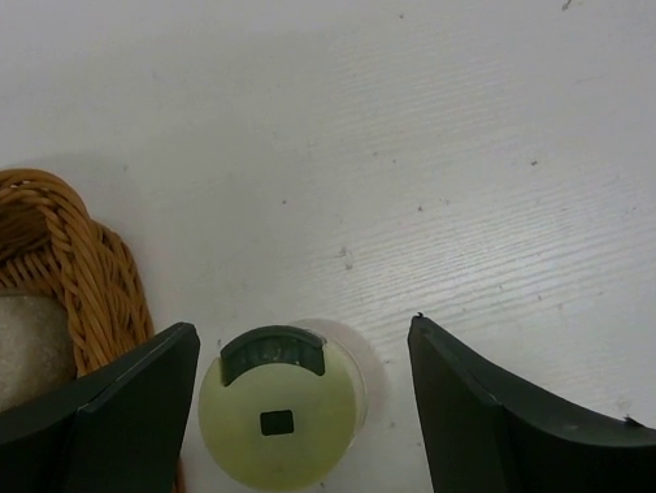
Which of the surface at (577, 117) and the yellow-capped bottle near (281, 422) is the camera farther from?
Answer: surface at (577, 117)
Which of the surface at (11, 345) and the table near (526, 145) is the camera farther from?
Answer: table near (526, 145)
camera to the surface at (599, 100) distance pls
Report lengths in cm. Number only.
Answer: 26.1
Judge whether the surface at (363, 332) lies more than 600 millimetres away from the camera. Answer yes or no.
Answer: No.
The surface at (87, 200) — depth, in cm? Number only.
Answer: 28.2
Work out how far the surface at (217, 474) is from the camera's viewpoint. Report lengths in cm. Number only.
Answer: 24.3
